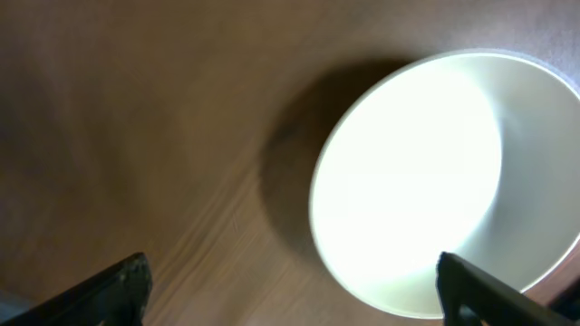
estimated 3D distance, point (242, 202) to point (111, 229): 12.1 cm.
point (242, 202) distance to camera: 25.2 cm.
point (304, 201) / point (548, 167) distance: 19.3 cm.
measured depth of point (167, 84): 22.4 cm.
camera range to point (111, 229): 25.9 cm.
